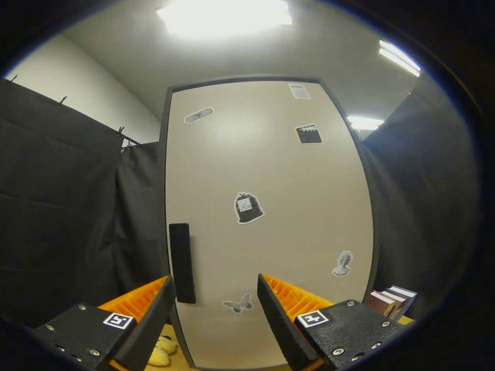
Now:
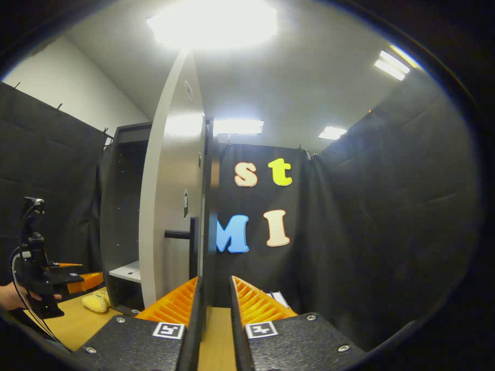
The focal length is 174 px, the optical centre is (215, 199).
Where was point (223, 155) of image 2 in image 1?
hidden
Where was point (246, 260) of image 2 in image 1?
hidden
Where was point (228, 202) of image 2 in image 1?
hidden
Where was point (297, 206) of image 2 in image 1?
hidden
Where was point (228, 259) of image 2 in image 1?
hidden
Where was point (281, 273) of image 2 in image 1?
hidden
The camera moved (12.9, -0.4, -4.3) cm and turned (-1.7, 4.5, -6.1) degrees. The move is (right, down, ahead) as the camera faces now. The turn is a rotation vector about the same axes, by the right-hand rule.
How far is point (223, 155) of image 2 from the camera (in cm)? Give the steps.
Same point in image 1: hidden, so can't triangulate
Estimated depth ≈ 145.7 cm
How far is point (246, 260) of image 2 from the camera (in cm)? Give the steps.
Same point in image 1: hidden, so can't triangulate
Estimated depth ≈ 110.2 cm
